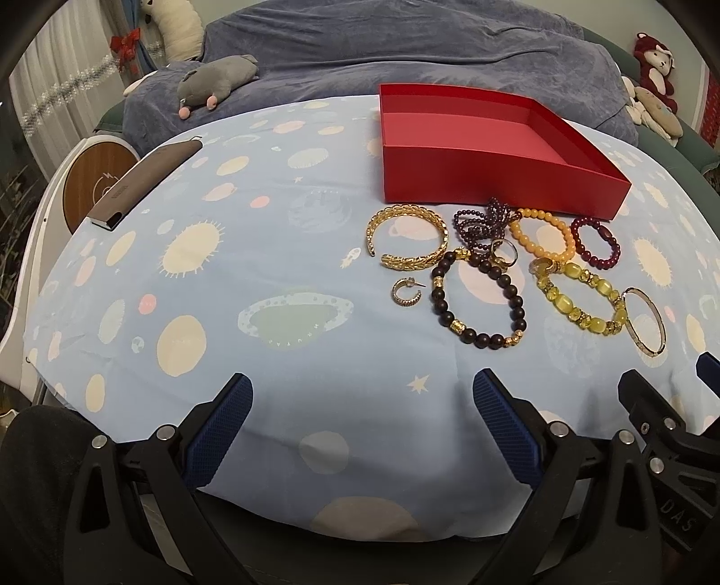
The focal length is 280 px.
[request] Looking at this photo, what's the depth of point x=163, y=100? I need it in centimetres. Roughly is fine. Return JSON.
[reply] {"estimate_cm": 73}
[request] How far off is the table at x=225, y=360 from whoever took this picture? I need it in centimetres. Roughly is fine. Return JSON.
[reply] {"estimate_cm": 15}
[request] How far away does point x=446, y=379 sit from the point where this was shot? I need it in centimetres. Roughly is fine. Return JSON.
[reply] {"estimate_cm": 13}
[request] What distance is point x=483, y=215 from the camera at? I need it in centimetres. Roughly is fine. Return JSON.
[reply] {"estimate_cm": 18}
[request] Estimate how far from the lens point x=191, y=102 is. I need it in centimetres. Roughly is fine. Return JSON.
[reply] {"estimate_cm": 74}
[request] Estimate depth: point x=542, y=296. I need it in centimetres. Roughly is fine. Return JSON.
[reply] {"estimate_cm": 15}
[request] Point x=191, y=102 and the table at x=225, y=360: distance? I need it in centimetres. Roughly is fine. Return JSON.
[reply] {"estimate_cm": 114}
